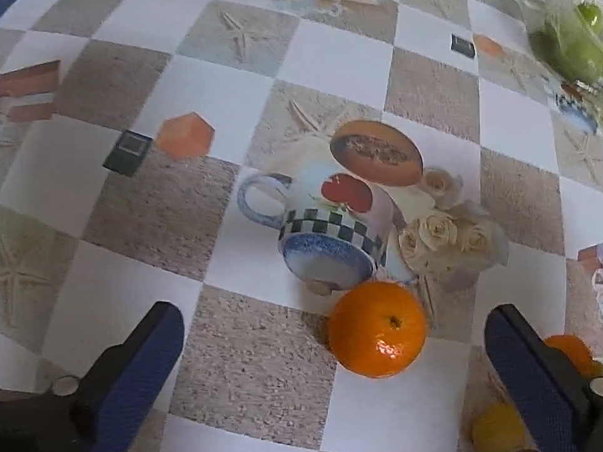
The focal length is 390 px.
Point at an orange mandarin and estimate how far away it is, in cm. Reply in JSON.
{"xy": [378, 329], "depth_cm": 13.8}
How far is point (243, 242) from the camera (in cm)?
17.5
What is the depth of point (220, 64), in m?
0.217
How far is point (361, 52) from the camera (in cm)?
24.5
